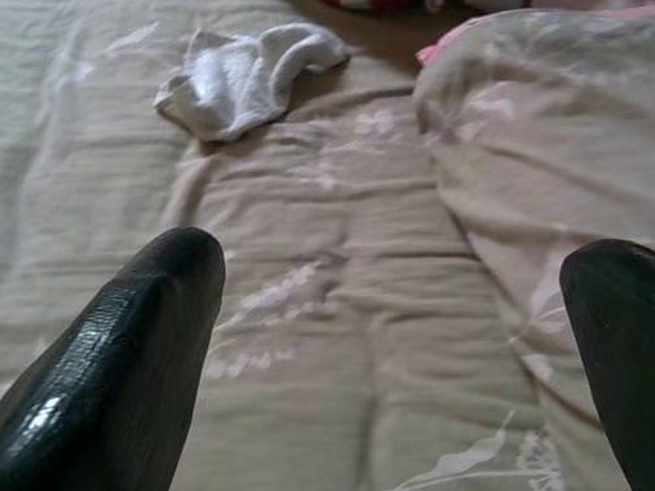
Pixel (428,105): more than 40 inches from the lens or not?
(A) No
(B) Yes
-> (A)
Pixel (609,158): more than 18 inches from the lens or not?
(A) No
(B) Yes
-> (A)
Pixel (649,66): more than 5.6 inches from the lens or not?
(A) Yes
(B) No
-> (A)
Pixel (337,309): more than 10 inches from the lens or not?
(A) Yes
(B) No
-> (A)
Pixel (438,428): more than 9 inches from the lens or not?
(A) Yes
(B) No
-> (A)
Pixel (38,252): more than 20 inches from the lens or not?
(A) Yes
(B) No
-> (B)
